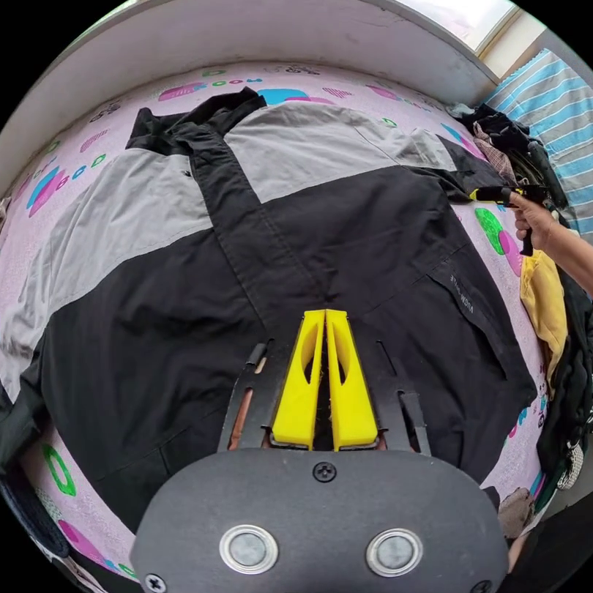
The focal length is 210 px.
depth to the spot at pixel x=380, y=251 (mm): 237
depth to the spot at pixel x=463, y=337 (mm): 212
depth to the spot at pixel x=369, y=364 (mm): 81
depth to the spot at pixel x=416, y=246 (mm): 245
depth to the spot at pixel x=241, y=345 (mm): 185
